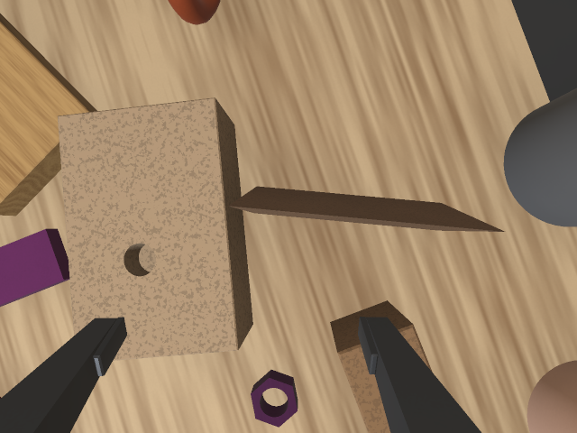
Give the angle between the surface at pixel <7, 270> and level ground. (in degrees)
~0 deg.
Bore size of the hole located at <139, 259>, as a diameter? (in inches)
~0.5 inches.
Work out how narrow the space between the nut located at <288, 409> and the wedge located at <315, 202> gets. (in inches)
~2.9 inches.
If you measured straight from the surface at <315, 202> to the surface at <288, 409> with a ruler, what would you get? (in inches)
~3.7 inches.
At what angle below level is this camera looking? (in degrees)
~87 deg.
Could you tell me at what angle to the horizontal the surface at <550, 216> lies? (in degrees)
~90 deg.
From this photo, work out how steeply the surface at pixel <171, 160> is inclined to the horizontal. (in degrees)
~0 deg.
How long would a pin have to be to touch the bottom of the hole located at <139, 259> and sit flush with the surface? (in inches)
~0.5 inches.
